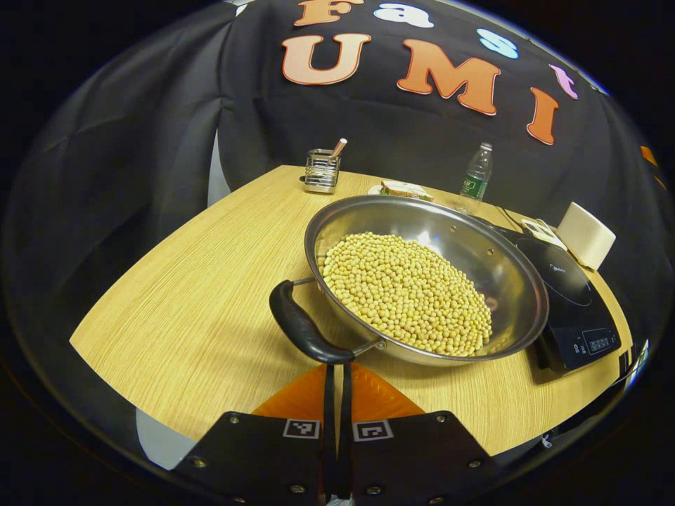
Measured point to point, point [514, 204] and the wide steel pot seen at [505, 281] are 70.9 centimetres apart.
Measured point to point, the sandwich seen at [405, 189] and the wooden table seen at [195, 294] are 47.3 centimetres apart.
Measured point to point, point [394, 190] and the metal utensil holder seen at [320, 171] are 17.2 centimetres apart.
